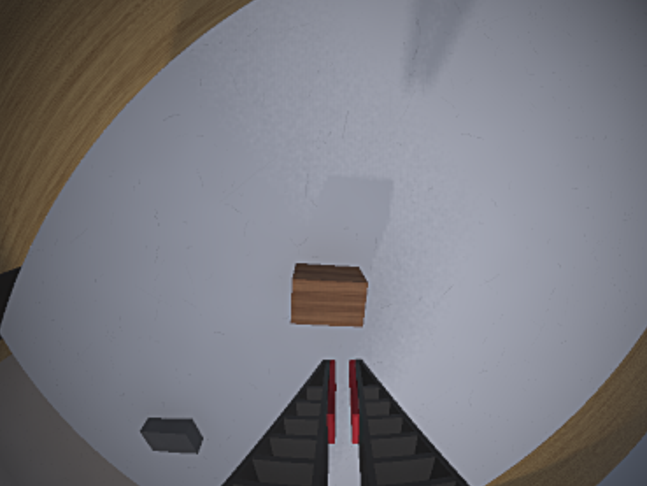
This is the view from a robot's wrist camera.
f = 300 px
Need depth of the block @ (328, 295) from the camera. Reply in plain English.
6.0 in or so.
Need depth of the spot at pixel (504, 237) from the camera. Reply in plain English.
It's about 7.3 in away.
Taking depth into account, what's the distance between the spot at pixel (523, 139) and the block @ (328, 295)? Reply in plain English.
Approximately 7.0 in.
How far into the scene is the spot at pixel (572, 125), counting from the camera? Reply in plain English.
Roughly 6.7 in from the viewpoint.
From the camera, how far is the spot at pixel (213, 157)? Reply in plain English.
About 6.7 in.
